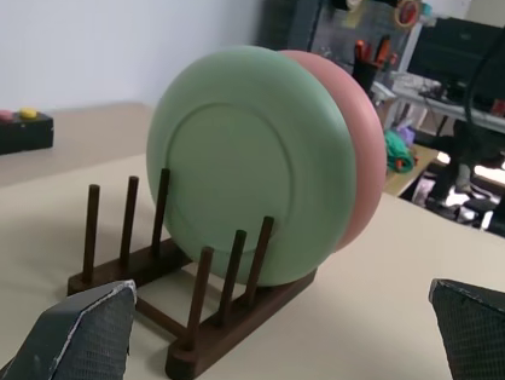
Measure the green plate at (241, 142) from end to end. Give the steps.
Physical size ≈ 18.0 cm
Edge pixels: (206, 56), (298, 278)
Size in pixels = √((298 - 206)² + (278 - 56)²) = 240 px
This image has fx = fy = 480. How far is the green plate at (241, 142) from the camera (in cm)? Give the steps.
Depth = focal length · physical size / size in pixels = 480 · 18.0 / 240 = 36.0 cm
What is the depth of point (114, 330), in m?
0.090
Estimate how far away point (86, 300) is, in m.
0.083
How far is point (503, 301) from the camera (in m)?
0.080
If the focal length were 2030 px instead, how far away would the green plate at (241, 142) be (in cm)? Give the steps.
Depth = focal length · physical size / size in pixels = 2030 · 18.0 / 240 = 152.2 cm
